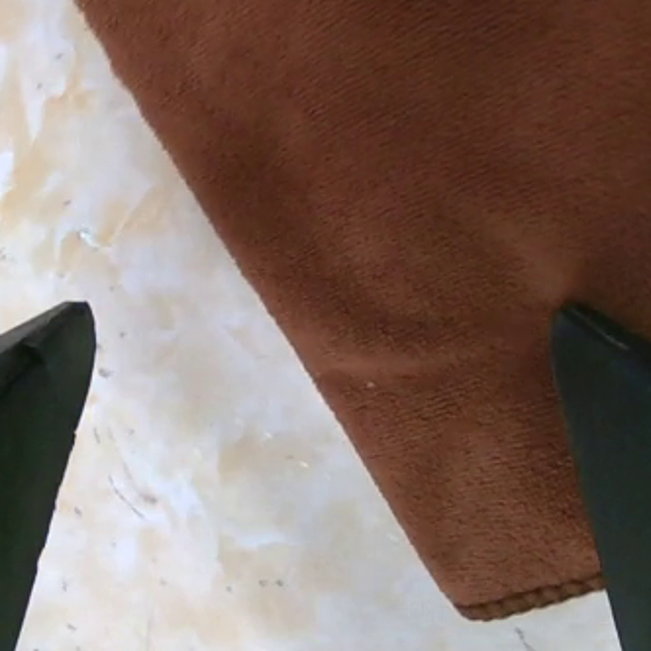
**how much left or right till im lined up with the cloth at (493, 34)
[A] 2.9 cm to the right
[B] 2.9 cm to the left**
A

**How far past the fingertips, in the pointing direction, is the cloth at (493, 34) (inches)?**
1.1 in

